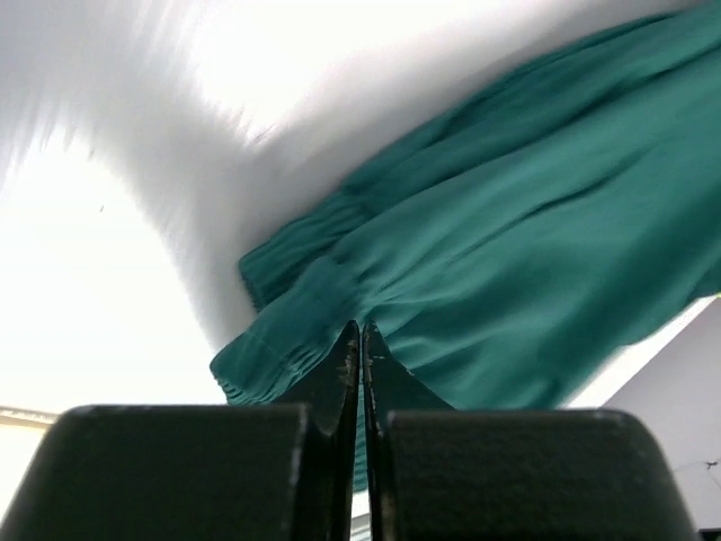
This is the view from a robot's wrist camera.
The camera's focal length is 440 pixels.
What is the depth value of the gathered teal cloth at 506,259? (in cm)
Answer: 22.8
